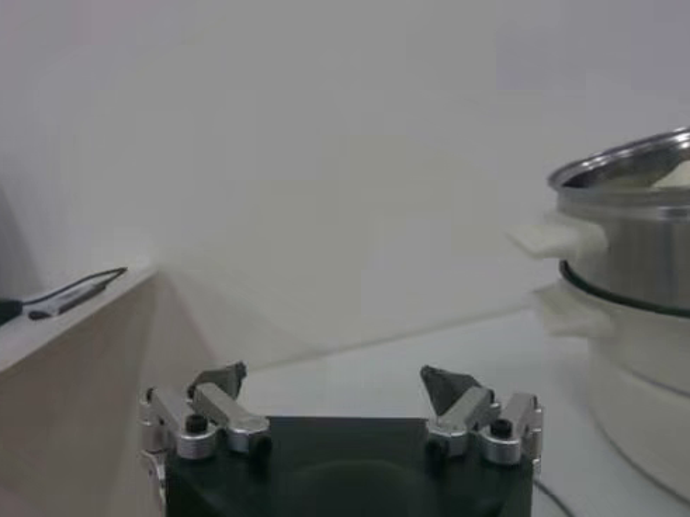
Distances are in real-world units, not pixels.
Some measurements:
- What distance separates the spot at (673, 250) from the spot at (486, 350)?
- Roughly 35 centimeters.
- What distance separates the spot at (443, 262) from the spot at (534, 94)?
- Roughly 25 centimeters.
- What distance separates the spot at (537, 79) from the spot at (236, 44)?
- Roughly 40 centimeters.
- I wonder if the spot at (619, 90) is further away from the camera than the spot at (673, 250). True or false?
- True.
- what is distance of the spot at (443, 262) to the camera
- Roughly 68 centimeters.
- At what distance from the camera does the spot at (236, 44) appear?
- Roughly 62 centimeters.
